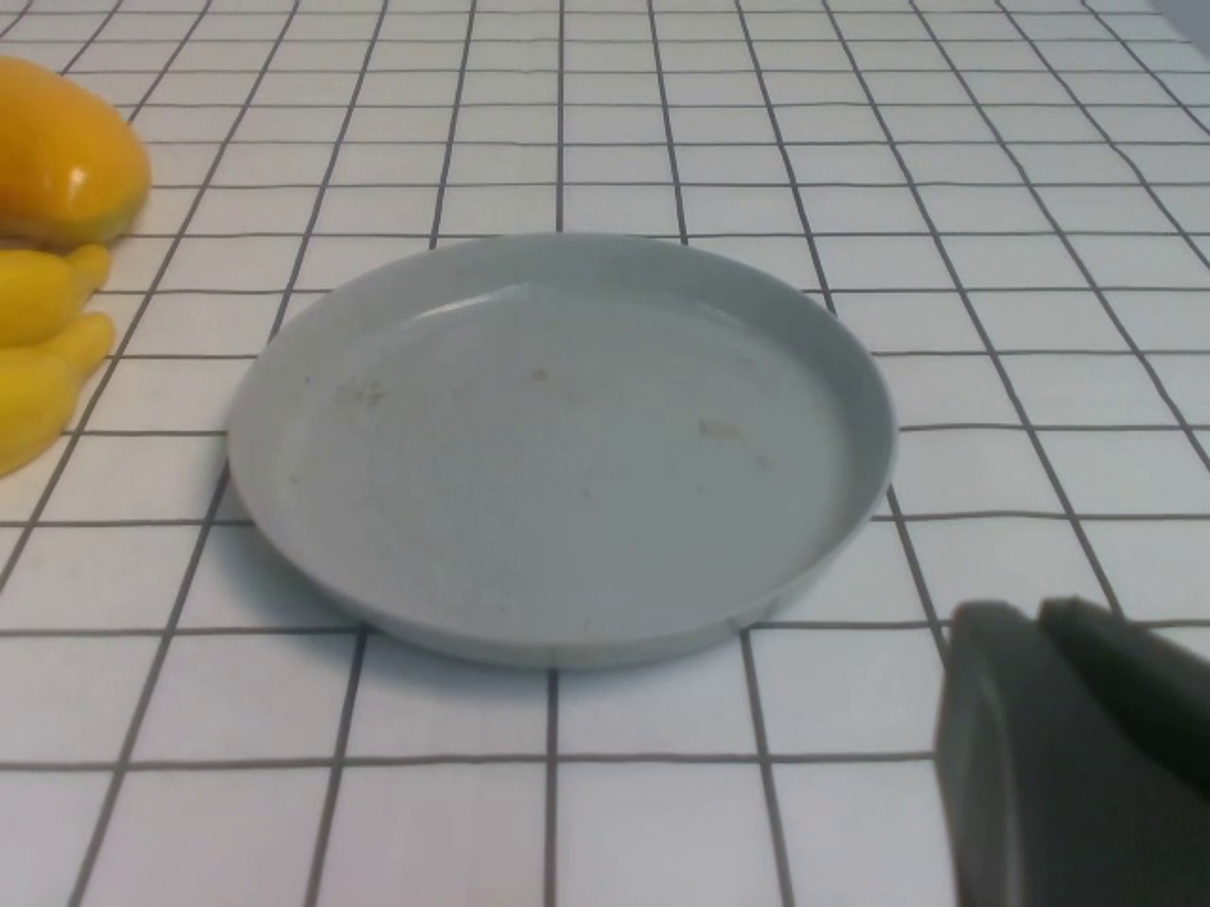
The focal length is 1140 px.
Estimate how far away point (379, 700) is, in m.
0.283
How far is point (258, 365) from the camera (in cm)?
35.1
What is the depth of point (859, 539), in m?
0.329
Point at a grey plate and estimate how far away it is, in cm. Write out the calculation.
Pixel: (573, 452)
Opposite edges: (229, 451), (893, 451)
Apparent size = 893 - 229 = 664 px
Actual size ≈ 19.0 cm
Depth = focal length * actual size / apparent size = 1140 * 19.0 / 664 = 32.6 cm
